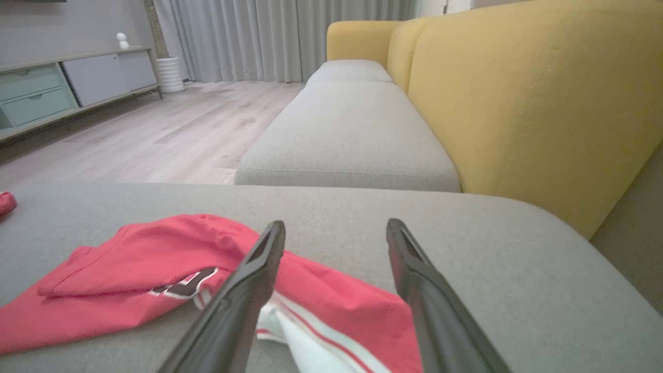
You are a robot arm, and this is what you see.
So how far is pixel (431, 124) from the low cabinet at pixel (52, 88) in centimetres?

About 236.9 centimeters.

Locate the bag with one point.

No bag visible.

